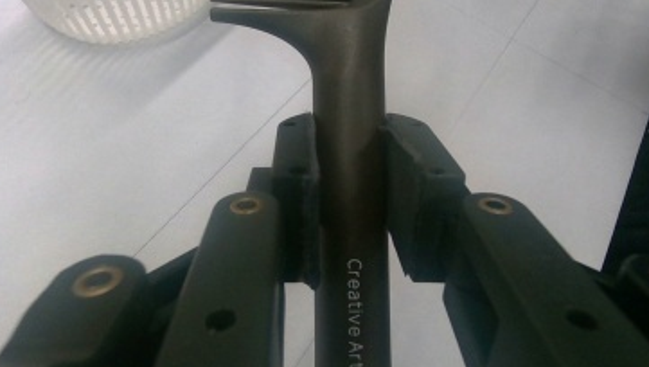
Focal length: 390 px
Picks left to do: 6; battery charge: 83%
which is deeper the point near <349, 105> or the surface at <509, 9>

the surface at <509, 9>

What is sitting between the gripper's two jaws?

a dark handle

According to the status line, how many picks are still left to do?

There are 6 picks left to do.

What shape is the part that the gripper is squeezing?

It is long, straight and rounded like a rod.

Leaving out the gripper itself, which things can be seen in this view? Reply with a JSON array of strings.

["dark object with a long handle and pale lettering", "white slatted basket", "pale surface with thin lines"]

